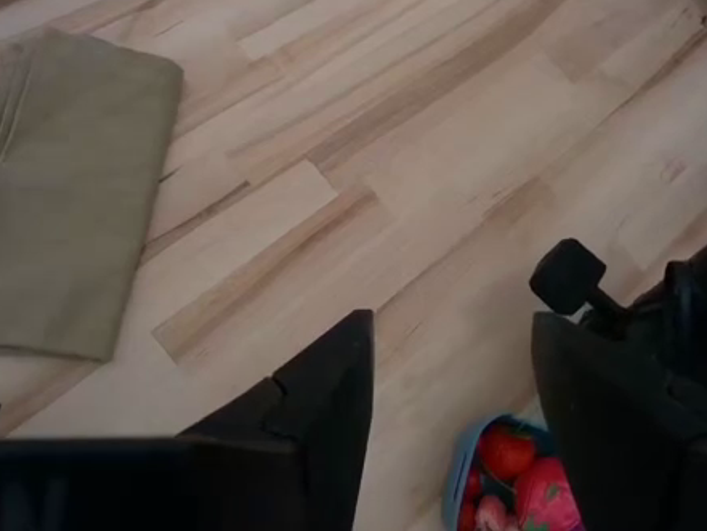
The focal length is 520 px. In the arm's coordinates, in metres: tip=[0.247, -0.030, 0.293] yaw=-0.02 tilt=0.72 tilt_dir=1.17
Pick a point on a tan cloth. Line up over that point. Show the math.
Tan cloth: pixel (52, 218)
Spot straight below the gripper: (295, 395)
Error right in the image: about -0.178 m
Error up in the image: about 0.118 m
Image right, in the arm's axes = (cos(yaw), sin(yaw)) = (cos(-0.02), sin(-0.02)) = (1.000, -0.020)
Image up, in the arm's axes = (-sin(yaw), cos(yaw)) = (0.020, 1.000)
Move = error right * image right + error up * image up = -0.178 * (1.000, -0.020) + 0.118 * (0.020, 1.000) = (-0.176, 0.122) m
New position = tip + move = (0.247, -0.030) + (-0.176, 0.122) = (0.071, 0.092) m
Distance to move = sqrt((-0.176)^2 + 0.122^2) = 0.214 m
Lined up to begin with (within 0.02 m)? 0.214 >= 0.02, so no
